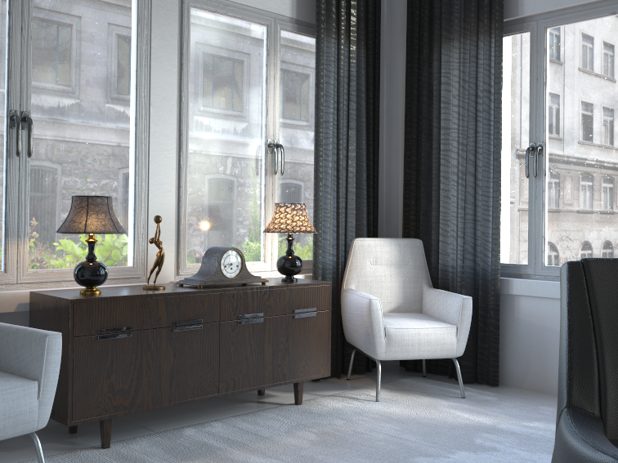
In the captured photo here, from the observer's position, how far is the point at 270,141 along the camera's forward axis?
13.2 feet

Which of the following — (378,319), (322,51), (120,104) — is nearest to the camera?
(120,104)

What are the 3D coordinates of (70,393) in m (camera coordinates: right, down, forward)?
(-0.90, 0.61, 2.75)

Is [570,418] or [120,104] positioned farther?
[120,104]

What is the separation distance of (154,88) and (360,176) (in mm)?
1389

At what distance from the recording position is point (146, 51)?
138 inches

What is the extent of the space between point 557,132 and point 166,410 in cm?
252

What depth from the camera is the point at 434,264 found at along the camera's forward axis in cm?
437

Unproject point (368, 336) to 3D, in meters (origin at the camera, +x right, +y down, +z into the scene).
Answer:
(0.30, 0.53, 3.72)

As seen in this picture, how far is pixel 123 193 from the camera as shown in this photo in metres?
3.45

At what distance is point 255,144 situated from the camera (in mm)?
3999

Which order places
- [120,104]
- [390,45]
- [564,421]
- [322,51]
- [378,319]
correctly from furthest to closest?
[390,45] > [322,51] > [378,319] > [120,104] > [564,421]

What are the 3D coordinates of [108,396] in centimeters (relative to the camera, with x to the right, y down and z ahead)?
(-79, 65, 286)

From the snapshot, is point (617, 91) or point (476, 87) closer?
point (617, 91)

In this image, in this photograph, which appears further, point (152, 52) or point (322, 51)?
point (322, 51)

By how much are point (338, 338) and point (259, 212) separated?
2.86ft

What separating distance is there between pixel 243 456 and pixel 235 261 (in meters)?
0.92

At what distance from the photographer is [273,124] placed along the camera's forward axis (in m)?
4.05

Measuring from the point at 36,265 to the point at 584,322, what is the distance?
2.27 metres

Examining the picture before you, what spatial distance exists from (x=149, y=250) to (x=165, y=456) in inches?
42.7

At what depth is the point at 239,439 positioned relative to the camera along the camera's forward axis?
3.05 m

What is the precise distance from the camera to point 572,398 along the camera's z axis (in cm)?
197

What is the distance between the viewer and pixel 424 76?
439 centimetres
